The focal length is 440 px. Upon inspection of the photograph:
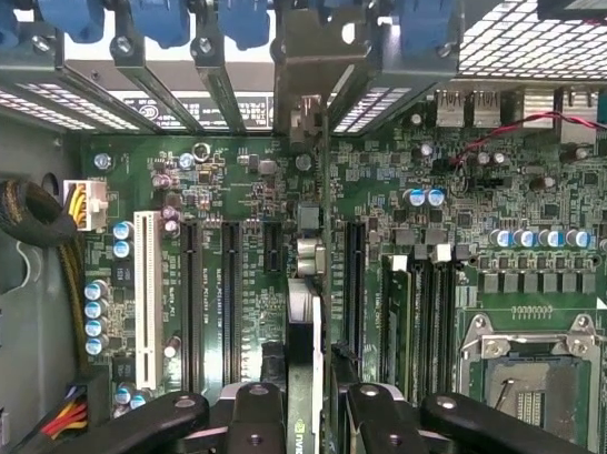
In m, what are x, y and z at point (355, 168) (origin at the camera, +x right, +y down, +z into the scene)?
(0.026, -0.030, 0.223)

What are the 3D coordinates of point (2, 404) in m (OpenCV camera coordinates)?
(-0.115, 0.068, 0.162)

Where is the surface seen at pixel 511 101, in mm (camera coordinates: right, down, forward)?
(97, -59, 206)

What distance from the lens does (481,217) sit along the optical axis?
9.00 inches

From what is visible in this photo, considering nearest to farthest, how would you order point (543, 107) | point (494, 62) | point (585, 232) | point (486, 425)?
point (486, 425), point (494, 62), point (543, 107), point (585, 232)

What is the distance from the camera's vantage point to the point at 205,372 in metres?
0.22

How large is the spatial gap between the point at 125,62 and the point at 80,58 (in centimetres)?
1.2

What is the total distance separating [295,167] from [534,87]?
0.372 ft

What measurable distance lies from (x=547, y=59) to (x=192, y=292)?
18.3cm

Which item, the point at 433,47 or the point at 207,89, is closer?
the point at 433,47

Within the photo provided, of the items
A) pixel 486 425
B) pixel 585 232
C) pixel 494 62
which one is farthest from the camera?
pixel 585 232

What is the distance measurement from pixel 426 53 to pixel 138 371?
0.608 feet

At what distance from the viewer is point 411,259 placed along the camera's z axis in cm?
21.2

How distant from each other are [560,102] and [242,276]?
168mm

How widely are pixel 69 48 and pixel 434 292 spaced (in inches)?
7.43

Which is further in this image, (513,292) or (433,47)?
(513,292)

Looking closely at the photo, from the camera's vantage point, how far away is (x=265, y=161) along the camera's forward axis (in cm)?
21.8

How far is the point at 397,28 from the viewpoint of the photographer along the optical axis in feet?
0.36

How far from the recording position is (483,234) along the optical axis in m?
0.23

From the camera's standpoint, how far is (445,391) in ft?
0.75

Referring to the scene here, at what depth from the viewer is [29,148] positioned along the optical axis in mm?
178

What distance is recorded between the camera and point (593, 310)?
0.776ft

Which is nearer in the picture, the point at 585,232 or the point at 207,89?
the point at 207,89
